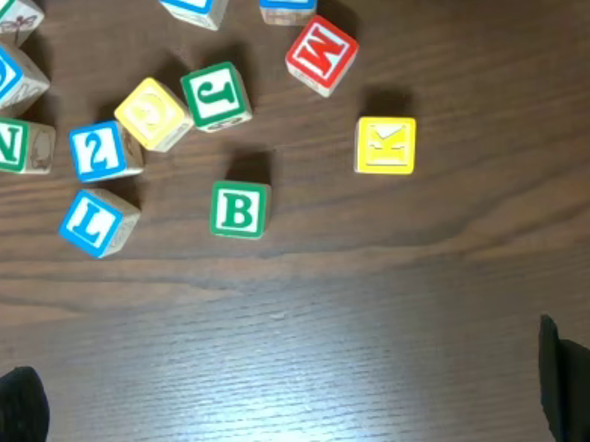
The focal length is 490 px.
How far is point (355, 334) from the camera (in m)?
0.31
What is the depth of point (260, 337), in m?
0.31
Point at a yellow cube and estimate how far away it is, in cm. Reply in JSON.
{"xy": [385, 135], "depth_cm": 26.6}
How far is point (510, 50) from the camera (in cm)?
28.7
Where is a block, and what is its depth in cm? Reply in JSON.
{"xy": [100, 219], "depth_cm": 28.2}
